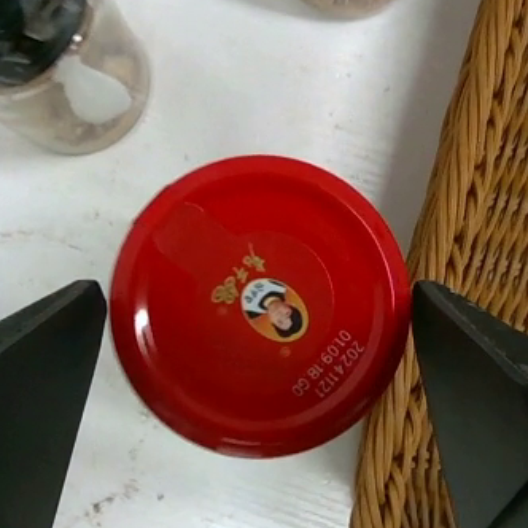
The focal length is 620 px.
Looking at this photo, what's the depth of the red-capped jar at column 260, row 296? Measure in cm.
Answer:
13.3 cm.
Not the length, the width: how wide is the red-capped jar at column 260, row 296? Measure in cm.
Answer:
6.2 cm.
